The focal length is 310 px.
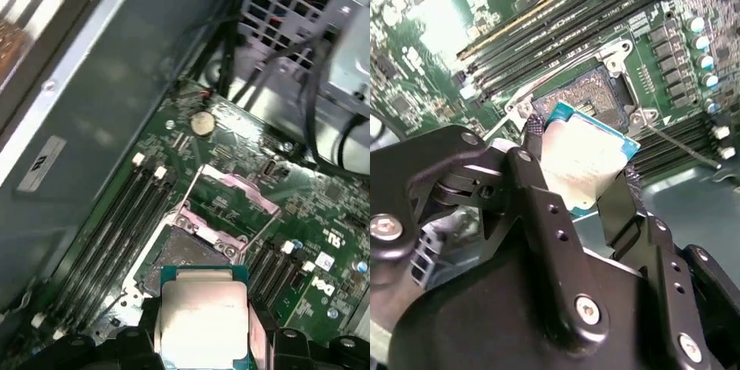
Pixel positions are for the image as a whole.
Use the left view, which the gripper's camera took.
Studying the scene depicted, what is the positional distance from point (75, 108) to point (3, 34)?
20.2 centimetres

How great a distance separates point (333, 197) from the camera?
9.95 inches

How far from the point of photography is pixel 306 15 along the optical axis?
0.215 m

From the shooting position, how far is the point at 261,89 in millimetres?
278

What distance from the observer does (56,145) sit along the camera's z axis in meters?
0.151

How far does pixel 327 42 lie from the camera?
198 millimetres

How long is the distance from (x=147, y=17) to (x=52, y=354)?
161 mm

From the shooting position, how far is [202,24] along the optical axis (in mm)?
236

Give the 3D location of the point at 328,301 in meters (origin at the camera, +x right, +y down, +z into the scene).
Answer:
(0.117, 0.095, 0.246)

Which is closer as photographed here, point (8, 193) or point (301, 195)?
point (8, 193)

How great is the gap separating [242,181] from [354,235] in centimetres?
10.3

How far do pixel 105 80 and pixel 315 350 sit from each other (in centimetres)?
15.3

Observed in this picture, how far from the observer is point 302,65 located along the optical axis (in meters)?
0.268

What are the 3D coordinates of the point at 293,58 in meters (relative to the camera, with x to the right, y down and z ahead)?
(0.095, -0.111, 0.266)

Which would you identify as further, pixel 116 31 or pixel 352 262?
pixel 352 262

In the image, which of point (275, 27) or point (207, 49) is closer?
point (275, 27)

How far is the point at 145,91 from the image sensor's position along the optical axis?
0.223 metres

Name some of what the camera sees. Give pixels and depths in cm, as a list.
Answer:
- cpu cover (229,198): 25.5 cm
